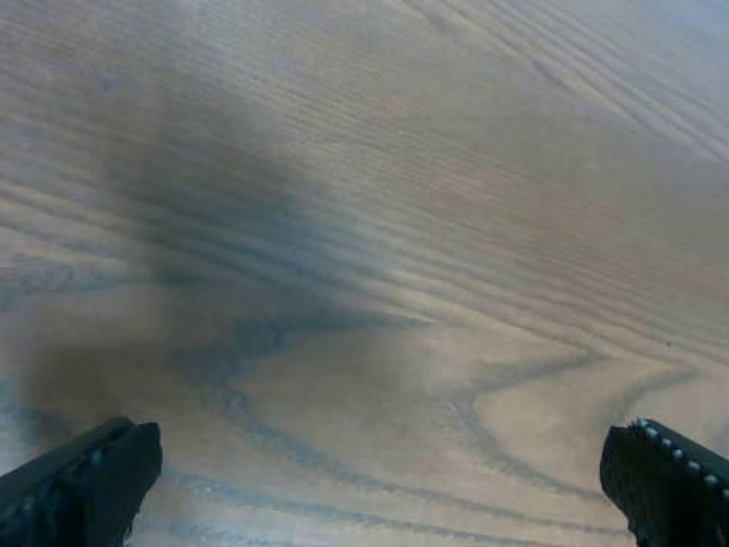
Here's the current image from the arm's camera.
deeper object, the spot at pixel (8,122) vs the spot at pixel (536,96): the spot at pixel (536,96)
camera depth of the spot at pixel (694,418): 28.8 centimeters
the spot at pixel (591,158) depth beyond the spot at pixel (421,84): 4.4 centimeters
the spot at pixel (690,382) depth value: 29.5 centimeters
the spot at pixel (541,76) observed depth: 32.2 centimeters
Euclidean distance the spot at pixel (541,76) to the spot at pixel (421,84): 10.1 centimeters
